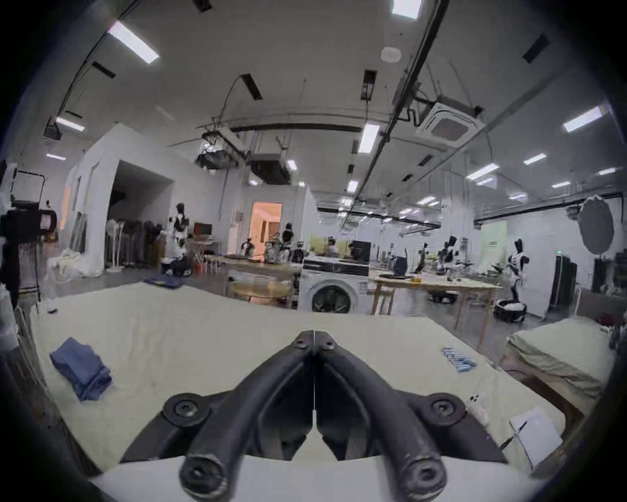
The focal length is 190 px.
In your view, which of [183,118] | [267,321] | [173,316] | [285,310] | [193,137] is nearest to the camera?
[173,316]

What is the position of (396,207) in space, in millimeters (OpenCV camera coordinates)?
(4121, -2160, 8426)

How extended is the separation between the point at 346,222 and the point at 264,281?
7.032 m

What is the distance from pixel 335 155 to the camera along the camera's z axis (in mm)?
7753

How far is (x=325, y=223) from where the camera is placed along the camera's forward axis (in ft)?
29.035

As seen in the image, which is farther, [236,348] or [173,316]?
[173,316]

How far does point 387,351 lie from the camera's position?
66.3cm

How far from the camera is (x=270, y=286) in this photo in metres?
2.118

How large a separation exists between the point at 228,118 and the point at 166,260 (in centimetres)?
546.9

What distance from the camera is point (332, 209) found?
8829 millimetres

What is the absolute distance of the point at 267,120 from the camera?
534.3 cm

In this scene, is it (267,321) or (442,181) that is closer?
(267,321)

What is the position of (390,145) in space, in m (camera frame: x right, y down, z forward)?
(3.091, -4.221, 6.253)

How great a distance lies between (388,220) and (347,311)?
7.638m

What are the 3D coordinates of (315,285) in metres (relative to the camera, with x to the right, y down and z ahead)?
(0.016, 0.297, 1.587)

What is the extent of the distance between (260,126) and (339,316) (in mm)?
4573

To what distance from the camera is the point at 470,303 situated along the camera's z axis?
11.113 ft

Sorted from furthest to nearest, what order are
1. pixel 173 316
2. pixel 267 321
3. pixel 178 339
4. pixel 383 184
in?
pixel 383 184 > pixel 267 321 > pixel 173 316 > pixel 178 339

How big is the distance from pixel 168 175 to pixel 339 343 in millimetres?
5595

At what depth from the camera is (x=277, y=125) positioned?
3.737m

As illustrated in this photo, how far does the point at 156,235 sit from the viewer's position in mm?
3501

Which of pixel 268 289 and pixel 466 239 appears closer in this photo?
pixel 268 289

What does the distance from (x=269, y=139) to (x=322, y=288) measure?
7601mm
